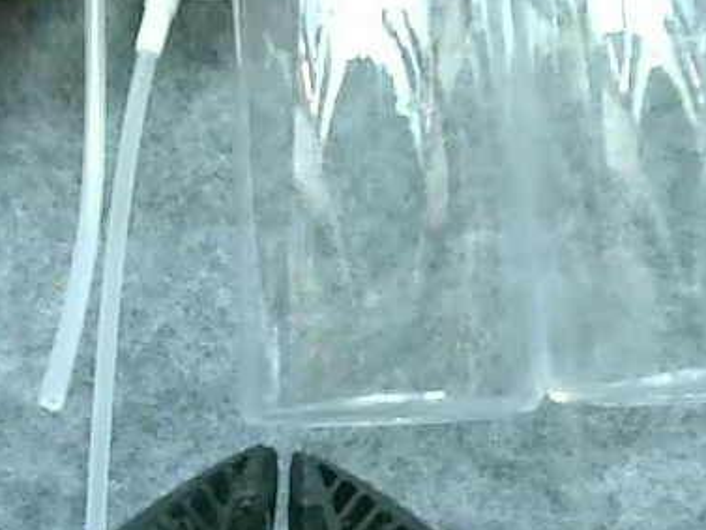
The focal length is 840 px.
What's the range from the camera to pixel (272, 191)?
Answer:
Close to 5.7 in.
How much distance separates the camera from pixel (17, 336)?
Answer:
It's roughly 5.5 in from the lens.
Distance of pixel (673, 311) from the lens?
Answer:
That's 5.5 in.
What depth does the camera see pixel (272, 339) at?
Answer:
I'd estimate 5.5 in.
